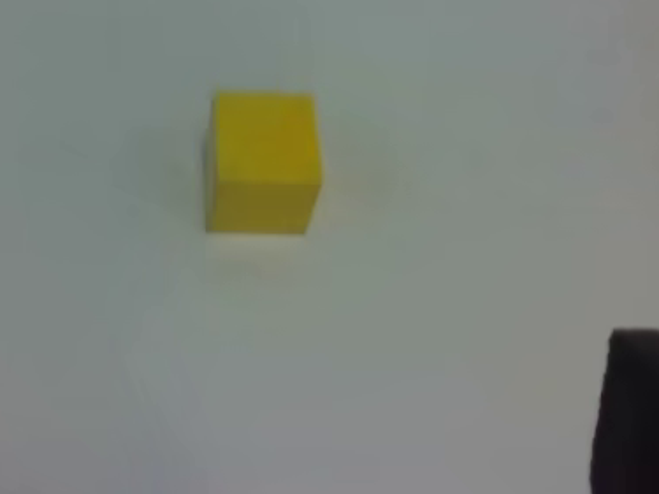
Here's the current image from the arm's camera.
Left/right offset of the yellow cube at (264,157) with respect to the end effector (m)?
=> Right: 0.010 m.
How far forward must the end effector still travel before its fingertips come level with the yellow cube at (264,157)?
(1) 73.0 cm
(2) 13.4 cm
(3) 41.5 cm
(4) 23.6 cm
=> 4
